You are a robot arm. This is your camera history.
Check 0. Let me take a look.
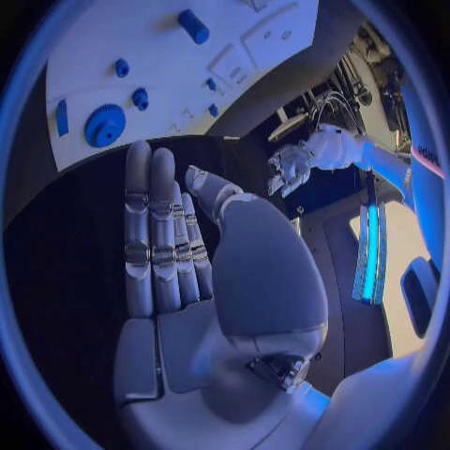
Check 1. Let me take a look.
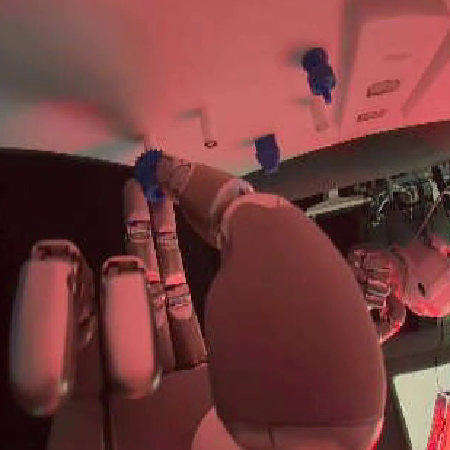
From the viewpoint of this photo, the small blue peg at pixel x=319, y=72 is 82 millimeters away.
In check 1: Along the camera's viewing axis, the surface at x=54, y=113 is 68 millimeters out.
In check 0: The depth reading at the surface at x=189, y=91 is 172 millimeters.
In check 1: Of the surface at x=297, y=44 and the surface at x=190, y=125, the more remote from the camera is the surface at x=190, y=125.
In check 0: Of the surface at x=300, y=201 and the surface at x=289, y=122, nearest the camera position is the surface at x=289, y=122.
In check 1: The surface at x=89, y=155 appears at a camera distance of 113 millimeters.
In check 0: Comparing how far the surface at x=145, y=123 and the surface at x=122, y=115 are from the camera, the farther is the surface at x=145, y=123.
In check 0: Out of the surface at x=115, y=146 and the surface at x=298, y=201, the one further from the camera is the surface at x=298, y=201.
